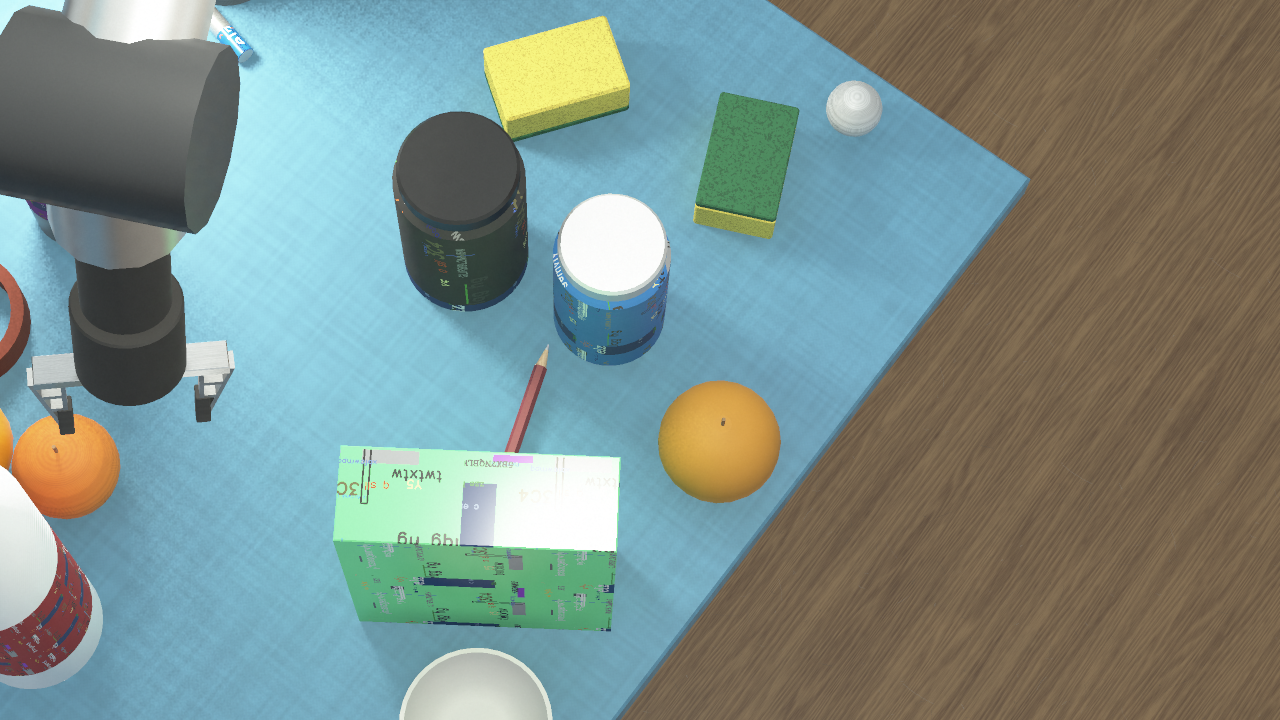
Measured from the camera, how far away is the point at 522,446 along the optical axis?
1.668 metres

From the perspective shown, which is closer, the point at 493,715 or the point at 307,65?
the point at 493,715

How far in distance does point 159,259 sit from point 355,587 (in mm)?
393

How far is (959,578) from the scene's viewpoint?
250.6 centimetres

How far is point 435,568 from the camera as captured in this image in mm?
1487

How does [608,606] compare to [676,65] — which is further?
[676,65]

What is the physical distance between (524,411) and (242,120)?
30.0 centimetres

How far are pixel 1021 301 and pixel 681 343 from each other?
990 mm

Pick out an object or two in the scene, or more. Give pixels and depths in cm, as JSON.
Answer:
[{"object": "box", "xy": [478, 537], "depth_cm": 143.8}, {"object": "jar", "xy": [462, 210], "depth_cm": 155.9}]

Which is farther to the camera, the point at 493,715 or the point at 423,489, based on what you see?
the point at 493,715

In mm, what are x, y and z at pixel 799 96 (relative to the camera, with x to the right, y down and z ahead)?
(115, -190, 1763)

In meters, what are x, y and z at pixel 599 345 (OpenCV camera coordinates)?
(-0.027, -0.010, 1.647)

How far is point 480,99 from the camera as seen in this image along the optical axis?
1755 mm

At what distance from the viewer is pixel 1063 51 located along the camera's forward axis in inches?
106.79

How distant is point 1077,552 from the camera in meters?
2.519

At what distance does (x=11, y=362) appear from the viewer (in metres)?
1.671

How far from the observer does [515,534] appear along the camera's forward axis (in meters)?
1.440

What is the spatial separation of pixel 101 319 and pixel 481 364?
48.9 cm
